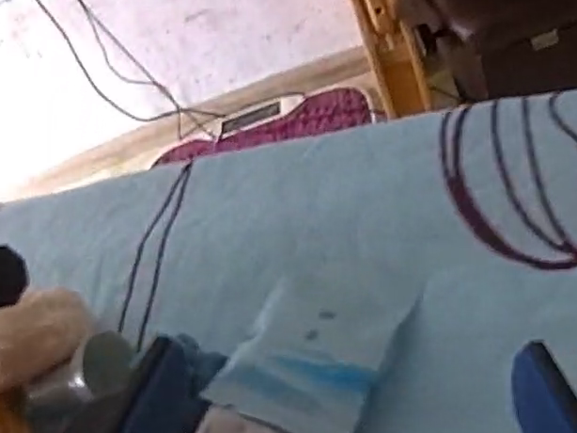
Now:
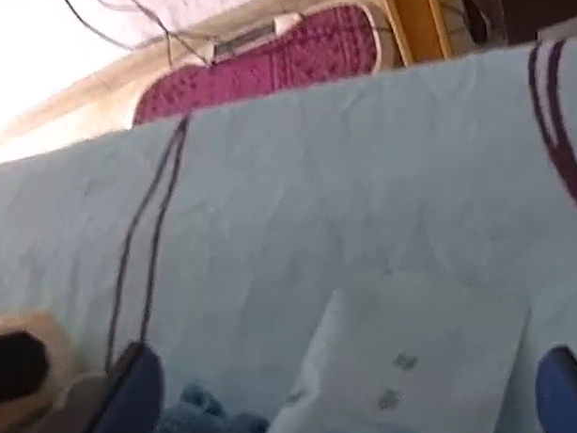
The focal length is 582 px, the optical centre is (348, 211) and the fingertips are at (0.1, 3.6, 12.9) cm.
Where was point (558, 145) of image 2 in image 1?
[454, 176]
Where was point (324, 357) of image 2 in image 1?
[272, 312]
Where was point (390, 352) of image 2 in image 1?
[318, 309]
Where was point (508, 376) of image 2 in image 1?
[398, 325]
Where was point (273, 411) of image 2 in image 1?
[234, 348]
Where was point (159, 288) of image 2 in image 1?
[162, 279]
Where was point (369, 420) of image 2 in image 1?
[298, 348]
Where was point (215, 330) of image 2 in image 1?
[201, 305]
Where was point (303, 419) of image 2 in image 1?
[253, 349]
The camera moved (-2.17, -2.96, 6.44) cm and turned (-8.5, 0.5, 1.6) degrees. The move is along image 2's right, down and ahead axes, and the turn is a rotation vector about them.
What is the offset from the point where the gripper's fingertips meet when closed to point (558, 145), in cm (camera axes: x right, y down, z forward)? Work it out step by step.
Match in image 1: (454, 176)
Lens distortion: too large to triangulate
Depth ≈ 16.3 cm
Right of the camera ≈ 6.2 cm
Down from the camera ≈ -1.9 cm
From the fingertips = (right, down, depth) − fingertips = (6.2, -1.9, 16.3) − (0.1, 3.6, 12.9) = (6.1, -5.5, 3.4) cm
Between the fingers? no
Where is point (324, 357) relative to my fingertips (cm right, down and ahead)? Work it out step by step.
Match in image 1: (272, 312)
Lens distortion: small
With the camera's turn undone = (272, 312) rotated by (8.5, -0.5, -1.6) degrees = (270, 227)
Parallax in y = 227 − 357 = -130 px
Pixels from centre = 227 − 211 = 16 px
Depth = (focal length × move down − pixels from centre × move ahead) / parallax = (582 × (-2.96) − 16 × 6.44) / (-130) = (-1722.72 − 103.04) / (-130) = -1825.76 / (-130) = 14.0 cm
Right of the camera = (x − centre x) × depth / focal length = (324 − 348) × 14.0 / 582 = -0.6 cm
Down from the camera = (y − centre y) × depth / focal length = (357 − 211) × 14.0 / 582 = 3.5 cm
From the fingertips = (right, down, depth) − fingertips = (-0.6, 3.5, 14.0) − (0.1, 3.6, 12.9) = (-0.7, -0.1, 1.1) cm
Between the fingers? maybe
